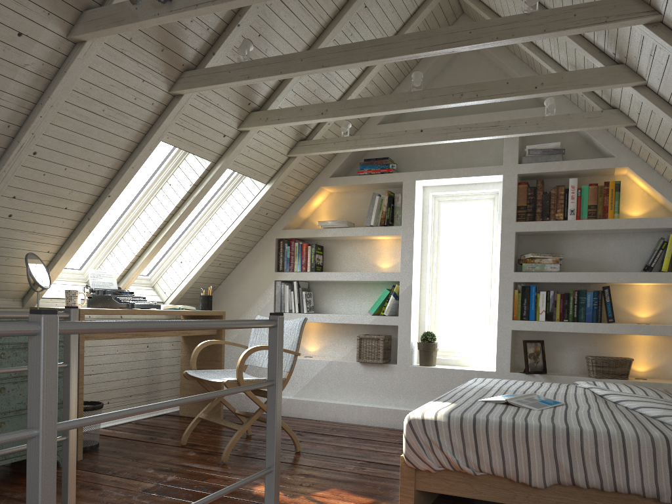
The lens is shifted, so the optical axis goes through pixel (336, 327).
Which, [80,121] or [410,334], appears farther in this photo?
[410,334]

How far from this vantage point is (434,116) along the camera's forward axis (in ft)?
13.9

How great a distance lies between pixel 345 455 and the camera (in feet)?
10.9

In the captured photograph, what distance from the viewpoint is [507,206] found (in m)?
3.86

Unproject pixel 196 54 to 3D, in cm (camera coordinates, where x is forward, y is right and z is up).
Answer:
(275, -66, 130)

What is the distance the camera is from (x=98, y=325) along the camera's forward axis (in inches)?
40.9

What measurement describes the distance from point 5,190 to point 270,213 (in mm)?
2040

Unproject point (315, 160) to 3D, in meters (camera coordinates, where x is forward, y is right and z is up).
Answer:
(4.21, -0.15, 1.22)

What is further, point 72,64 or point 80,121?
point 80,121

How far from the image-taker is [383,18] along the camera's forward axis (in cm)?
344

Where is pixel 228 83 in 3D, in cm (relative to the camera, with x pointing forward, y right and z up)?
(268, -50, 113)

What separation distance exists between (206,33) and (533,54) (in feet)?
6.13

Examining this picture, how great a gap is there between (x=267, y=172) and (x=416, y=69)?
1305 mm

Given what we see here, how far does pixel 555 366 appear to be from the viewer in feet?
12.9

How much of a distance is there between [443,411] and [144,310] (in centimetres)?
202

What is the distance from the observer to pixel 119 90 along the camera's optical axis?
2.63 meters

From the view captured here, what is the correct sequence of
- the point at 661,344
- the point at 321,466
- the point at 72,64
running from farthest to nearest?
the point at 661,344
the point at 321,466
the point at 72,64

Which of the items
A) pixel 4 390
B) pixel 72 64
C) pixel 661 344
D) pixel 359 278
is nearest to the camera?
pixel 72 64

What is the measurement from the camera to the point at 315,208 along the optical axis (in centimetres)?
464

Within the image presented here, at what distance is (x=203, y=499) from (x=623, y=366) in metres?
3.08

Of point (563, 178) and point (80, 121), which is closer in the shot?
point (80, 121)

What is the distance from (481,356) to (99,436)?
2622 mm

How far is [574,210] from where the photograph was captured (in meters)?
3.72
